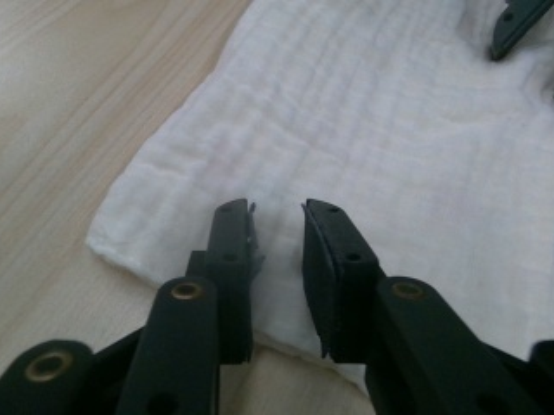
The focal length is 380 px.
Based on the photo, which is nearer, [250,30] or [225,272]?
[225,272]

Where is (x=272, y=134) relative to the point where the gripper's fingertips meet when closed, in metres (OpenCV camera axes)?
(0.000, -0.032, 0.011)

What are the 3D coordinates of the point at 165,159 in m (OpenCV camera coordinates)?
(-0.035, -0.015, 0.115)

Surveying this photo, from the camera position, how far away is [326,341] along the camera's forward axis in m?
0.080

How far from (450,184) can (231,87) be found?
0.083m

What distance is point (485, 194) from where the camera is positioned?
12.7 centimetres

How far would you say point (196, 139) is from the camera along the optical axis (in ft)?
0.388

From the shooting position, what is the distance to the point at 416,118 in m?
0.147

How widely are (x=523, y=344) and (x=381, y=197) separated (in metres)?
0.052

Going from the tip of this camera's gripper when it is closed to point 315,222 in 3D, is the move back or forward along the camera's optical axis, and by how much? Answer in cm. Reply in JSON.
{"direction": "back", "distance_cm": 2.3}

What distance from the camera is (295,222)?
107 millimetres

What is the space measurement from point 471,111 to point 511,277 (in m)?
0.076

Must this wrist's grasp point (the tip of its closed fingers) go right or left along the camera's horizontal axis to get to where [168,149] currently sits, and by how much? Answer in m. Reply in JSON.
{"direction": "left", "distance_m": 0.034}

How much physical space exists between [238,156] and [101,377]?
75 millimetres

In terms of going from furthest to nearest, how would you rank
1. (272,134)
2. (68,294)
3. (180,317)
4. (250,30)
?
(250,30)
(272,134)
(68,294)
(180,317)

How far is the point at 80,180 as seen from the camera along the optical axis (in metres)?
0.119

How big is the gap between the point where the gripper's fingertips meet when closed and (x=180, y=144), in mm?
41

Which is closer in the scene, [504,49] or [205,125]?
[205,125]

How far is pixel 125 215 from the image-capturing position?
0.115m

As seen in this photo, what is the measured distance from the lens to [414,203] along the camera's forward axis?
12.0 cm

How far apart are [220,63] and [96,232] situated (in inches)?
3.16

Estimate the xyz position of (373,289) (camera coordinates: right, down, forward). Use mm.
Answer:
(19, 16, 76)

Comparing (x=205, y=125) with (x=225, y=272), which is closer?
(x=225, y=272)

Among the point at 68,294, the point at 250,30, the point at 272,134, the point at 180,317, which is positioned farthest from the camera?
the point at 250,30

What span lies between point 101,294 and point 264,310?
49mm

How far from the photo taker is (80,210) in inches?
4.53

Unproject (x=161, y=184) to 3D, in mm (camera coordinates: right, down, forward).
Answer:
(-34, -7, 109)
